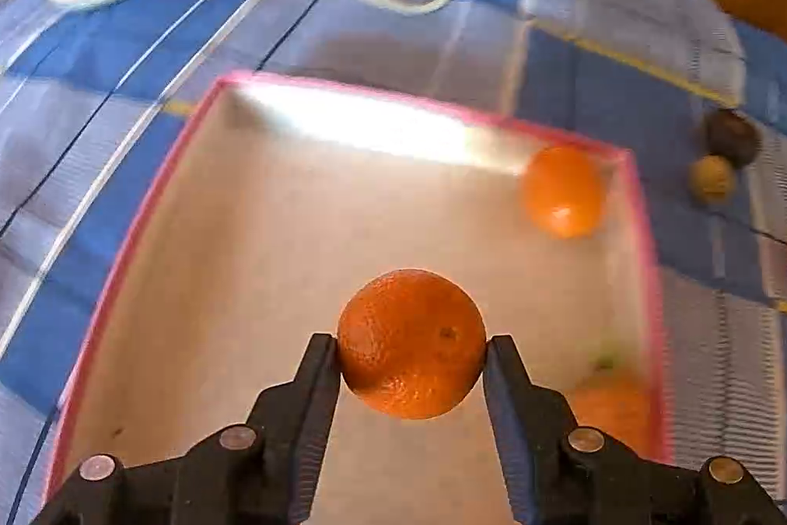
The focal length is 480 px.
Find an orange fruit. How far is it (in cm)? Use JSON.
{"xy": [411, 337], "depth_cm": 10.6}
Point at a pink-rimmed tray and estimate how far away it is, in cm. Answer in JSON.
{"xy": [290, 194], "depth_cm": 19.9}
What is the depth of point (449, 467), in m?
0.146
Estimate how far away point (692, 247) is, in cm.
21.6
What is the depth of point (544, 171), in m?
0.192
